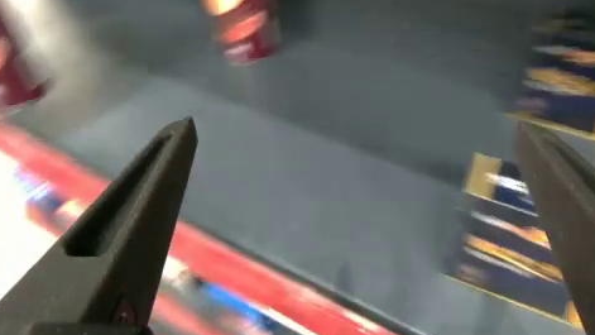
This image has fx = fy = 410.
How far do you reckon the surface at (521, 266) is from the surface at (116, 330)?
Somewhere around 314 millimetres.
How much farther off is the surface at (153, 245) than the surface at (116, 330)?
By about 30 millimetres.
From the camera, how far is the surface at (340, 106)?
Looks like 450 millimetres.
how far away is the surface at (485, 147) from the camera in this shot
Its depth is about 404 millimetres.
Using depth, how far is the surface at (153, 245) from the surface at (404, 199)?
The distance is about 309 millimetres.
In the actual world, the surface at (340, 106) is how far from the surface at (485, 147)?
~155 millimetres
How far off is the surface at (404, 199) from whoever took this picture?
The surface at (404, 199) sits about 376 millimetres away.
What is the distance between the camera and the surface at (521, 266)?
I'd say 307 millimetres.
